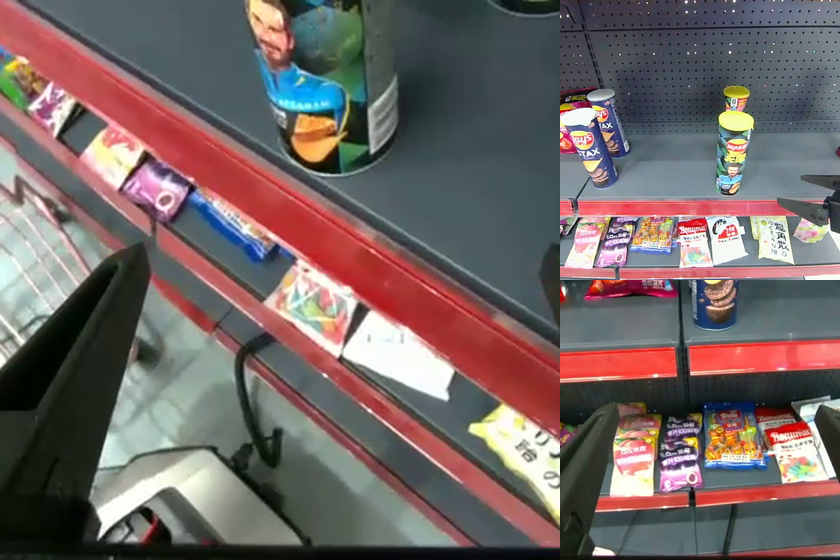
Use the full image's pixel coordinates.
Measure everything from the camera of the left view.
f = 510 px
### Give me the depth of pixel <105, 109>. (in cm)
38.3cm

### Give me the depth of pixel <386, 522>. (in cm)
105.0cm

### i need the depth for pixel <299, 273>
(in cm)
71.2cm

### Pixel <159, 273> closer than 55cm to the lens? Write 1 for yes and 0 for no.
0

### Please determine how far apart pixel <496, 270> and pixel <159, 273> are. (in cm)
111.8cm

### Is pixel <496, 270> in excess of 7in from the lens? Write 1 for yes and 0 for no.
1

